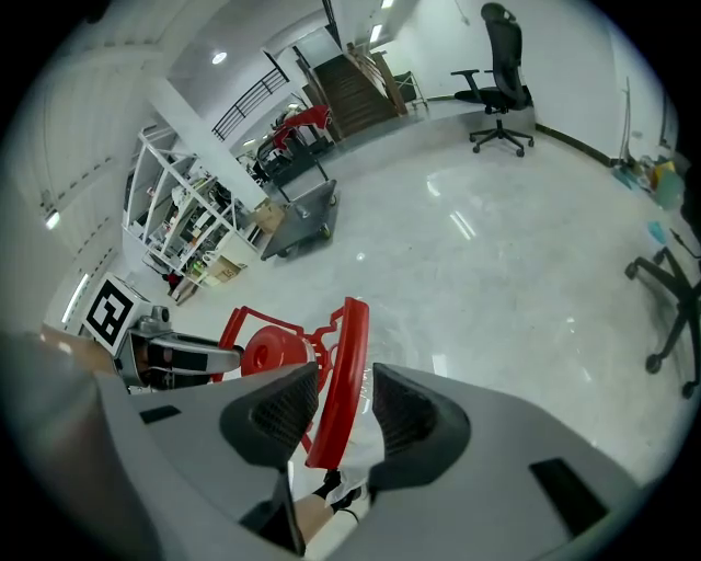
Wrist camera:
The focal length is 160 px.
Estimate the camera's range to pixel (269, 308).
1116mm.
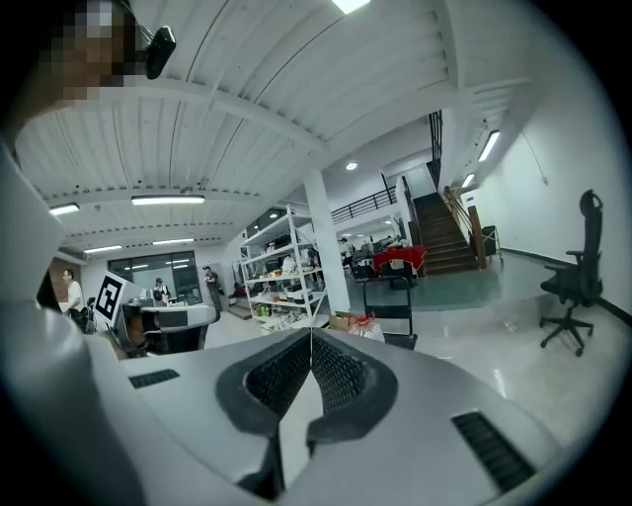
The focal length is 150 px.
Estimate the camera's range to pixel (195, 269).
5054mm.
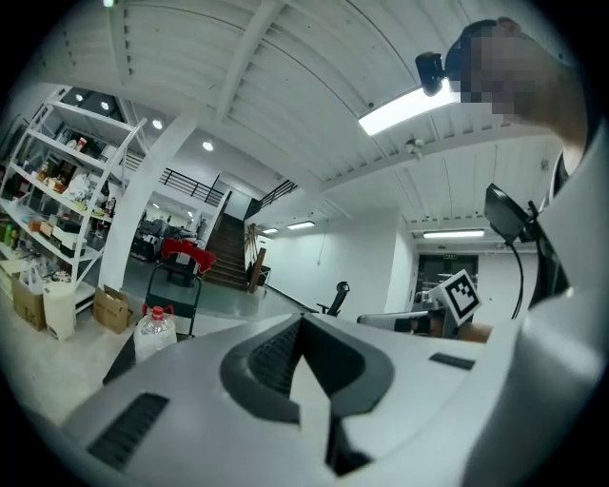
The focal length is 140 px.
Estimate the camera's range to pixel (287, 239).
5519mm.
